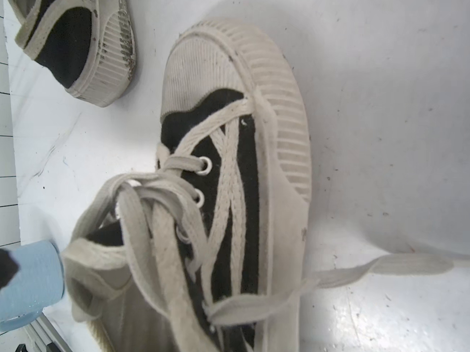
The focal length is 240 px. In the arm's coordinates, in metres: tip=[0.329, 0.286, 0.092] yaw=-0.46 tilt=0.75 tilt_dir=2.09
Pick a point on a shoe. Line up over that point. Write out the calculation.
Shoe: pixel (75, 34)
Going straight down, the gripper lands at: (294, 271)
Error right in the image ≈ -0.158 m
Error up in the image ≈ 0.158 m
Image right, in the arm's axes = (cos(yaw), sin(yaw)) = (cos(-0.46), sin(-0.46)) = (0.896, -0.444)
Image up, in the arm's axes = (-sin(yaw), cos(yaw)) = (0.444, 0.896)
Move = error right × image right + error up × image up = -0.158 × (0.896, -0.444) + 0.158 × (0.444, 0.896) = (-0.071, 0.212) m
Target = tip + move = (0.329, 0.286) + (-0.071, 0.212) = (0.258, 0.498) m
Distance to move = √((-0.071)² + 0.212²) = 0.224 m
Lined up before moving (within 0.02 m)? 0.224 ≥ 0.02, so no
